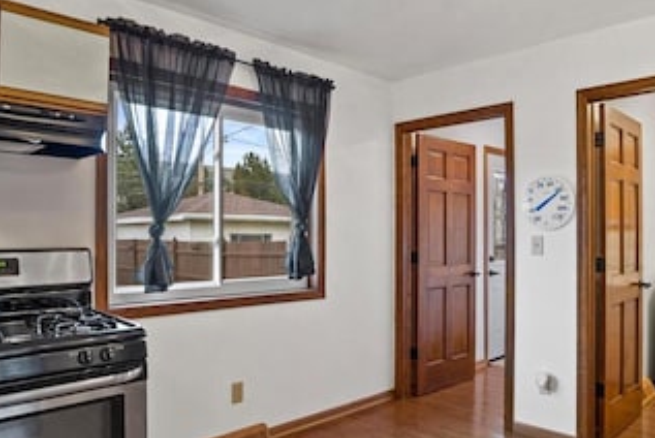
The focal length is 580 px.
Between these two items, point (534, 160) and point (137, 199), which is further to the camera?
point (534, 160)

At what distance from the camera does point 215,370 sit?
10.7 ft

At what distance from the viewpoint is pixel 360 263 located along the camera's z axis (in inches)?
168

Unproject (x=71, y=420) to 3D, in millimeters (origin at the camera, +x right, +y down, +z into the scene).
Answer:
(-922, 723, 2051)

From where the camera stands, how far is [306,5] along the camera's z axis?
3.03m

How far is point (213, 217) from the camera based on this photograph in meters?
3.44

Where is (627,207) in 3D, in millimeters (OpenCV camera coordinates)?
(1981, -75, 3932)

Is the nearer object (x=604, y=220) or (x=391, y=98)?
(x=604, y=220)

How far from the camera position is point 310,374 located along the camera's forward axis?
12.6ft

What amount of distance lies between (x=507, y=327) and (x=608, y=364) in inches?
24.0

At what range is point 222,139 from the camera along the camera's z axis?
11.4 ft

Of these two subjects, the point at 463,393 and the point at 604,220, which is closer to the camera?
the point at 604,220

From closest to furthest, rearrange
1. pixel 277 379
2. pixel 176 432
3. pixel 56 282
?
pixel 56 282 → pixel 176 432 → pixel 277 379

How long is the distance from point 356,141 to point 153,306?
1.98m

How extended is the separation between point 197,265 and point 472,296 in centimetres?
276

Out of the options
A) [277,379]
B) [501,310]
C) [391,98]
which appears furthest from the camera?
[501,310]

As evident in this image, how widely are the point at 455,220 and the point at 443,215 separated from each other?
196 millimetres

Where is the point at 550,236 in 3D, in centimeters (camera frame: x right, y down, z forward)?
(137, 11, 364)

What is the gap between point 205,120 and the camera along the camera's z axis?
3.15m

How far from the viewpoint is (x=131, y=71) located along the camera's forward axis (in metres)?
2.84

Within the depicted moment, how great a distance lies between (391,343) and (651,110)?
2.90 metres

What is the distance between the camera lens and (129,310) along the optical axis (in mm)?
2886

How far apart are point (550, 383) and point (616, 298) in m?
0.68
